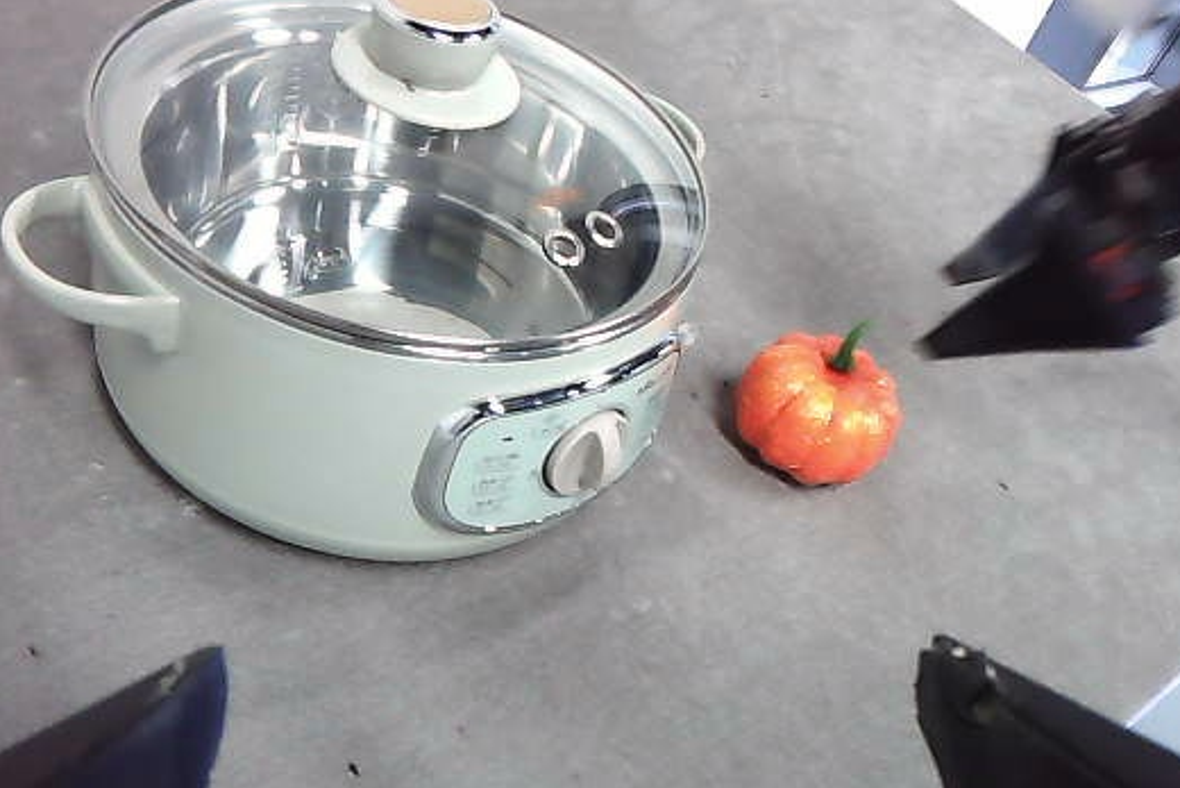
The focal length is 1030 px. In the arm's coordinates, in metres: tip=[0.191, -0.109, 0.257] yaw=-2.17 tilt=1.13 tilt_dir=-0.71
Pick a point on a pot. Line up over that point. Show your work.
Pot: at (357, 409)
Spot straight below the gripper: below the picture
Error right in the picture: about -0.044 m
Error up in the picture: about 0.182 m
Picture right, in the arm's axes = (cos(yaw), sin(yaw)) = (cos(-2.17), sin(-2.17)) = (-0.564, -0.826)
Picture up, in the arm's axes = (-sin(yaw), cos(yaw)) = (0.826, -0.564)
Move = error right * picture right + error up * picture up = -0.044 * (-0.564, -0.826) + 0.182 * (0.826, -0.564) = (0.175, -0.066) m
Goal = tip + move = (0.191, -0.109) + (0.175, -0.066) = (0.366, -0.175) m
Length of the move = sqrt(0.175^2 + (-0.066)^2) = 0.187 m
Lined up before the move (within 0.02 m)? 0.187 >= 0.02, so no
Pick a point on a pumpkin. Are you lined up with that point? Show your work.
Pumpkin: at (818, 409)
Spot straight below the gripper: below the picture
Error right in the picture: about 0.167 m
Error up in the picture: about 0.293 m
Picture right, in the arm's axes = (cos(yaw), sin(yaw)) = (cos(-2.17), sin(-2.17)) = (-0.564, -0.826)
Picture up, in the arm's axes = (-sin(yaw), cos(yaw)) = (0.826, -0.564)
Move = error right * picture right + error up * picture up = 0.167 * (-0.564, -0.826) + 0.293 * (0.826, -0.564) = (0.148, -0.303) m
Goal = tip + move = (0.191, -0.109) + (0.148, -0.303) = (0.339, -0.412) m
Length of the move = sqrt(0.148^2 + (-0.303)^2) = 0.337 m
Lined up (within 0.02 m)? 0.337 >= 0.02, so no
